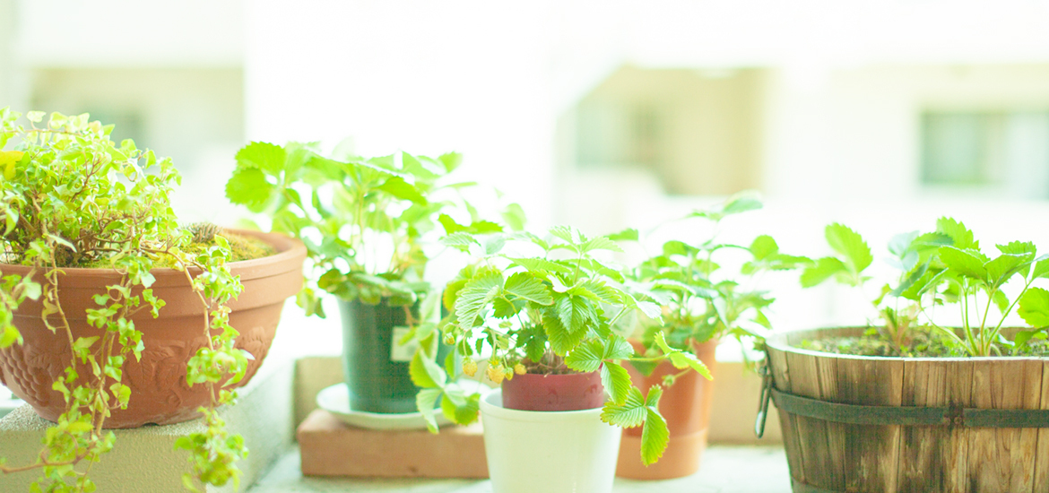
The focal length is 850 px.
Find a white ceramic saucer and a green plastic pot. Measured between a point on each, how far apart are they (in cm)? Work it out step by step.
White ceramic saucer: pixel (371, 419), depth ≈ 90.1 cm
Green plastic pot: pixel (378, 357), depth ≈ 89.9 cm
Gap in the image plane ≈ 6.7 cm
Depth gap = 90.1 − 89.9 = 0.2 cm
Distance = √(gap in the image plane² + depth gap²) = √(6.7² + 0.2²) = 6.7 cm
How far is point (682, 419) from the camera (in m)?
0.89
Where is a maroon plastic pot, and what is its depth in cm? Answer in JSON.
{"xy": [553, 393], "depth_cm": 75.6}
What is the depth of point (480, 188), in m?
1.09
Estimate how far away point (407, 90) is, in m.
1.09
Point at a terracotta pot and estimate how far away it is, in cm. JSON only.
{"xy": [678, 419], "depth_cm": 88.3}
